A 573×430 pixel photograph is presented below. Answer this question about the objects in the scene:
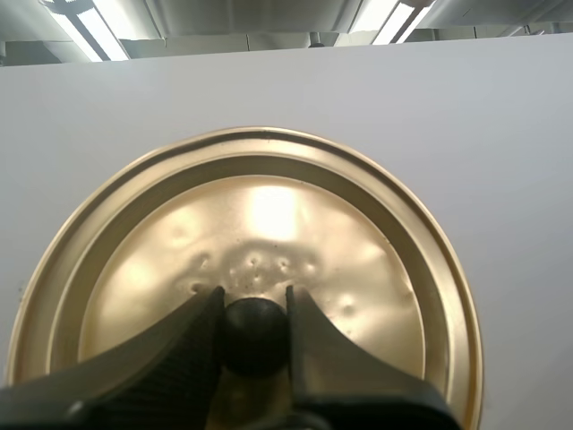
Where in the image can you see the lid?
(260,224)

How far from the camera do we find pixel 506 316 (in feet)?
1.384

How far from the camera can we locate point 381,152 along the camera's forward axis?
40.4cm

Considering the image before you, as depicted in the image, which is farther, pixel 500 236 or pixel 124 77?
pixel 500 236

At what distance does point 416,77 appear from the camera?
41.2 centimetres

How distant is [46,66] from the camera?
14.53 inches

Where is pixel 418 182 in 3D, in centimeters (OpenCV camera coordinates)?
(14.7, -3.7, 40.8)

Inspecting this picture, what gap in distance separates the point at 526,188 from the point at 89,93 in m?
0.519

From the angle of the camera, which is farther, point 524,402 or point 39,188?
point 524,402

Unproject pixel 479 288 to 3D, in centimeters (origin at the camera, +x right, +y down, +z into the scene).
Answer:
(22.5, 8.9, 41.7)

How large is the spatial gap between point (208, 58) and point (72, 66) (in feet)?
0.470

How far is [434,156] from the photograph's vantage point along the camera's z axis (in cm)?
41.2

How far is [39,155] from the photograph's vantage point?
36.2cm

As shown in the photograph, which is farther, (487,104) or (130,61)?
(487,104)

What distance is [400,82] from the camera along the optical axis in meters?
0.410

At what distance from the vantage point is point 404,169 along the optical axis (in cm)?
40.6

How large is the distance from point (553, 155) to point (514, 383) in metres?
0.288

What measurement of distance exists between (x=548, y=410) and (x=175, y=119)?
0.567 metres
